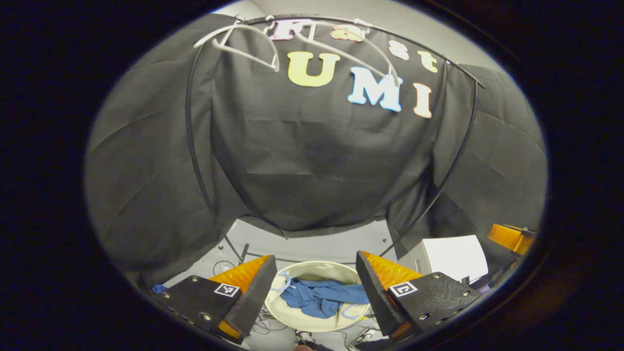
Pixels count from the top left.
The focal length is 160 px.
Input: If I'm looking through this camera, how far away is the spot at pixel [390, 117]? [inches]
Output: 35.6
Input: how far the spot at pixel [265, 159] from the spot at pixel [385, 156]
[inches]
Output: 34.3
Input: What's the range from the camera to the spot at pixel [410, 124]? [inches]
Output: 36.0
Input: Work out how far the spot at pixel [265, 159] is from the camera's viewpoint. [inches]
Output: 41.8
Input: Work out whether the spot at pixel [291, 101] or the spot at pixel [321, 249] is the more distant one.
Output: spot at pixel [321, 249]
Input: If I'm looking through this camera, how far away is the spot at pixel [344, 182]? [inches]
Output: 45.8
